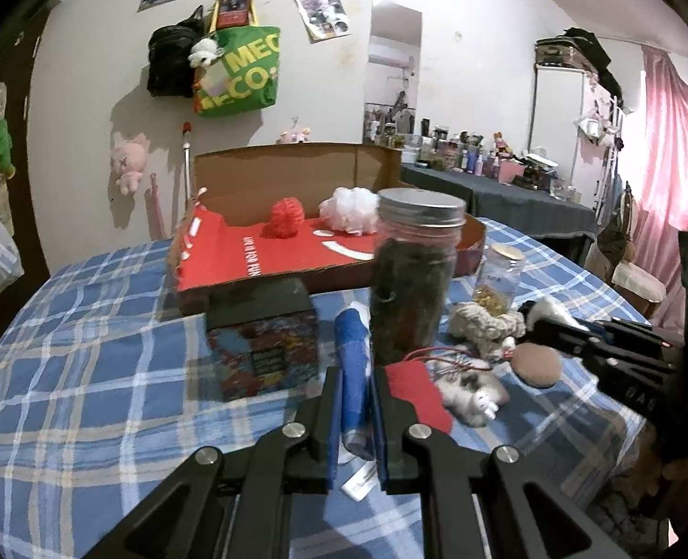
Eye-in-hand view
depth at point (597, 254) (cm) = 153.8
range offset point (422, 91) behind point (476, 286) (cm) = 99.6
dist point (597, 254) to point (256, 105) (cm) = 237.0
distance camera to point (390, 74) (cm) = 357.7
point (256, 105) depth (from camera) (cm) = 94.8
